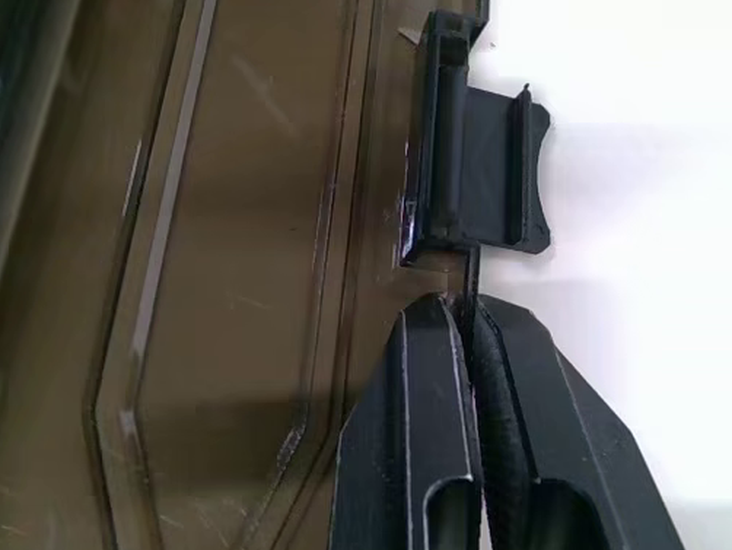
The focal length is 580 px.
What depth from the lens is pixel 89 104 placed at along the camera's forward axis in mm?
102

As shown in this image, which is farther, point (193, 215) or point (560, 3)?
point (560, 3)

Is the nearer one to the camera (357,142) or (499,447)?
(499,447)

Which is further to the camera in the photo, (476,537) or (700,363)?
(700,363)

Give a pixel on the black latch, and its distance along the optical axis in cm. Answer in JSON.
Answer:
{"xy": [477, 197], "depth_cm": 10.3}

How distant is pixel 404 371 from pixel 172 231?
0.162 feet

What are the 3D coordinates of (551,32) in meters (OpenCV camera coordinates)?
(0.045, -0.058, 0.137)

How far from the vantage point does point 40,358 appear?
0.290 ft

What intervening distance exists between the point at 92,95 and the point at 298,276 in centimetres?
4.9

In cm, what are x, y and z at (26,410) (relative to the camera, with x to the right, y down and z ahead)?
(-5.1, 2.0, 8.6)

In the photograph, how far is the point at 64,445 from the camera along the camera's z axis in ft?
0.280

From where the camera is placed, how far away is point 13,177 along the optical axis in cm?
9.5

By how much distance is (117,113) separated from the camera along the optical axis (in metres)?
0.103

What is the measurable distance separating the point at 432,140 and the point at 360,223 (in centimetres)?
2.0

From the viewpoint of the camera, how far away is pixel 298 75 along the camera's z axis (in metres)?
0.113

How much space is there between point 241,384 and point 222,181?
0.036 m

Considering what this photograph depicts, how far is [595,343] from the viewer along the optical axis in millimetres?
114

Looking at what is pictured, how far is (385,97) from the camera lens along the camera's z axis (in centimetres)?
11.6
